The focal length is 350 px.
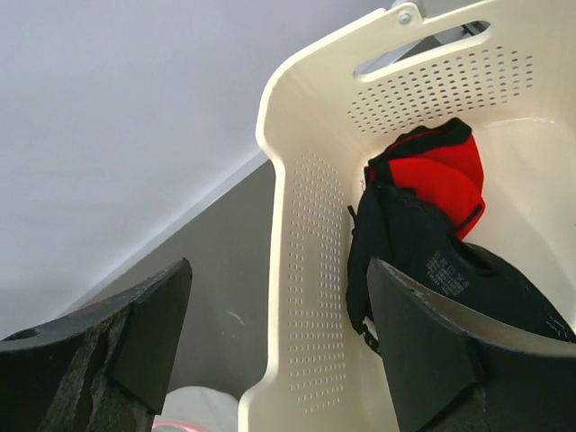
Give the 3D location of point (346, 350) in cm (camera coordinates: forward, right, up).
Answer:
(38.6, 6.5, -14.5)

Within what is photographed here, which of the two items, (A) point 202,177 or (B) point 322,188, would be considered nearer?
(B) point 322,188

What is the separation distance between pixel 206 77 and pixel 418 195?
30.4 centimetres

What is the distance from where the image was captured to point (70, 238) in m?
0.623

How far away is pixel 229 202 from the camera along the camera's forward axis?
0.592m

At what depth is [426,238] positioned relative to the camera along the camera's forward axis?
354mm

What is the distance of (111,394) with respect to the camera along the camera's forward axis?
81 millimetres

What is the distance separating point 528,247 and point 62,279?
0.795m

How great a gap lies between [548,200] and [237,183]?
1.403 feet

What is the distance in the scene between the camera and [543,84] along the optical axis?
0.322 m

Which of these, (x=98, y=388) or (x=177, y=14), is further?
(x=177, y=14)

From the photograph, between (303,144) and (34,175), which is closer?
(303,144)

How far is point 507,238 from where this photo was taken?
1.170 feet

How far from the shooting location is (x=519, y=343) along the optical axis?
6.8 cm

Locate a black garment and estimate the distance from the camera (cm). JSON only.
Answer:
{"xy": [422, 252], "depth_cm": 35.6}

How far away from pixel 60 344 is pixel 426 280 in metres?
0.342

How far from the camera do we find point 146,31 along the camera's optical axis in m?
0.389

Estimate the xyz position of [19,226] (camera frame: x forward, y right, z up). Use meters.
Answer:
(0.558, -0.430, -0.012)
